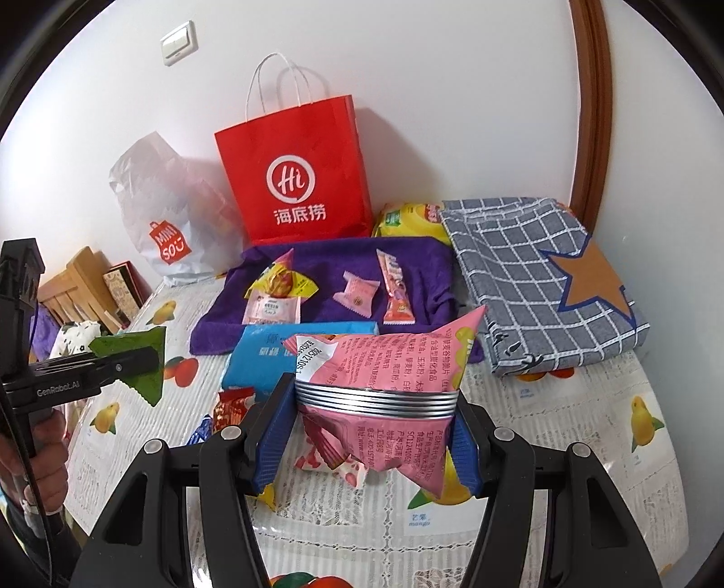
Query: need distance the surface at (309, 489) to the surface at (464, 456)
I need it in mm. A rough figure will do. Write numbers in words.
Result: Two hundred millimetres
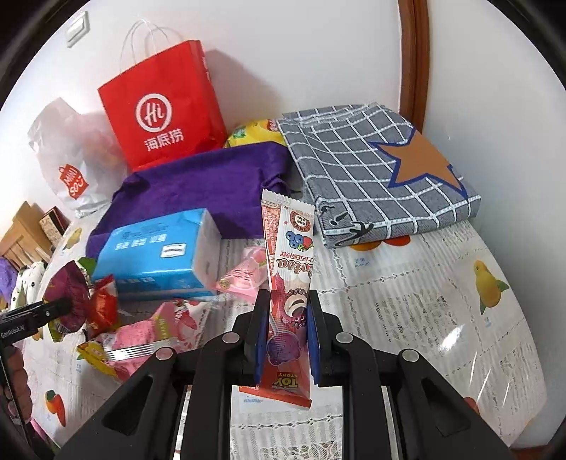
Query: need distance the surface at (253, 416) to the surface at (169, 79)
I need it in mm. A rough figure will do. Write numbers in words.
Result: Four hundred eighty-one millimetres
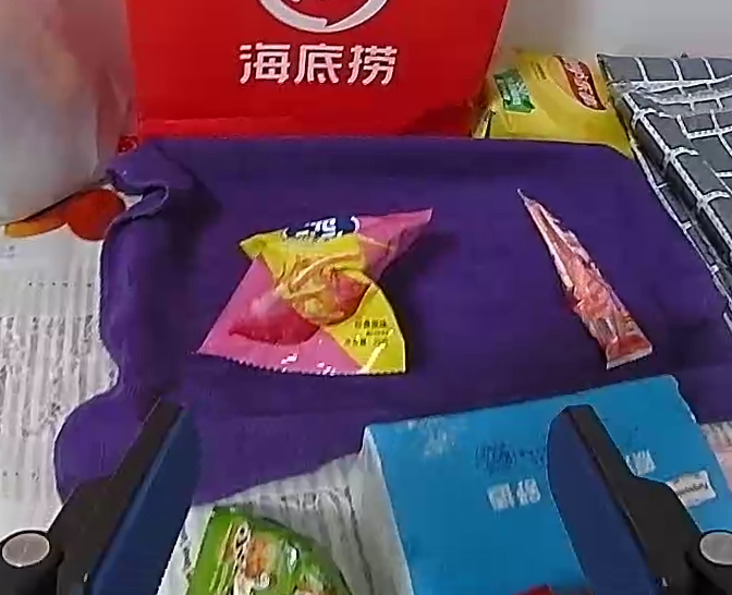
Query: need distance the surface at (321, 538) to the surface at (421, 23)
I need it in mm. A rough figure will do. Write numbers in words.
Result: Two hundred eighty-eight millimetres
